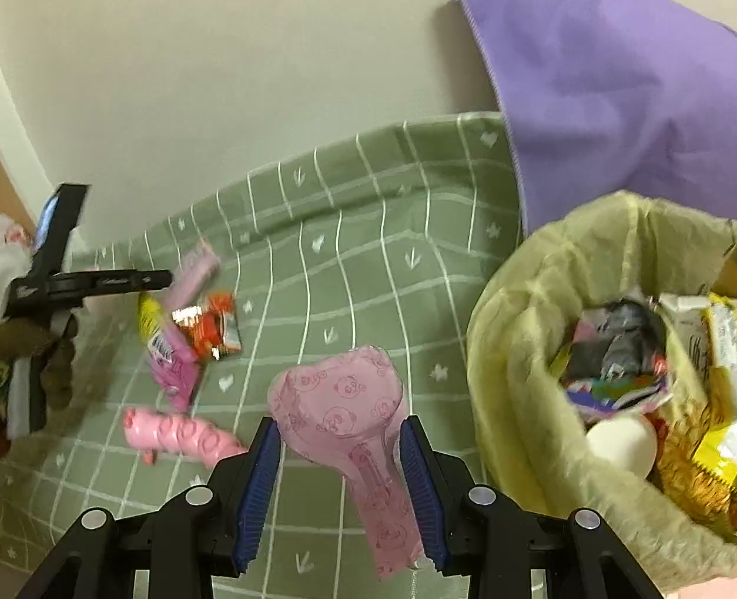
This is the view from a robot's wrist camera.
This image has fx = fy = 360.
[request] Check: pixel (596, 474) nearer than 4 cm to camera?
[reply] no
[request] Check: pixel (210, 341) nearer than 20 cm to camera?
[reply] no
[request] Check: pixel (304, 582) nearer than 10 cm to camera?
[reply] no
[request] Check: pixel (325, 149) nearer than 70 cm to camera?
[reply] yes
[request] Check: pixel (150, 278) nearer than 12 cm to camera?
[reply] no
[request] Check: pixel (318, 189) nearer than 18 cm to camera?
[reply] no
